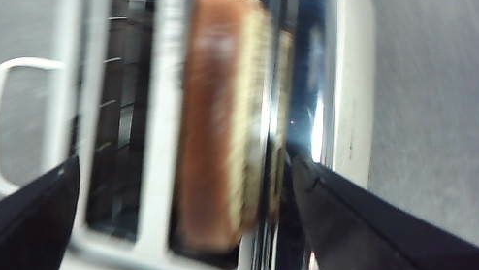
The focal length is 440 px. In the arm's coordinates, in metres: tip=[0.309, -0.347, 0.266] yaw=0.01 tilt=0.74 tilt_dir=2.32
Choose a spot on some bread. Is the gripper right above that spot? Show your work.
Bread: pixel (219, 128)
Spot straight below the gripper: (187, 169)
Offset right in the image ≈ -0.010 m (measured parallel to the ground, though from here the point appears right of the landing spot)
Offset up in the image ≈ 0.014 m
Image right, in the arm's axes = (cos(yaw), sin(yaw)) = (cos(0.01), sin(0.01)) = (1.000, 0.010)
Image up, in the arm's axes = (-sin(yaw), cos(yaw)) = (-0.010, 1.000)
Move = offset right × image right + offset up × image up = -0.010 × (1.000, 0.010) + 0.014 × (-0.010, 1.000) = (-0.010, 0.014) m
Target = tip + move = (0.309, -0.347) + (-0.010, 0.014) = (0.299, -0.333) m
Distance to move = √((-0.010)² + 0.014²) = 0.017 m
Lined up (within 0.02 m)? 0.017 < 0.02, so yes
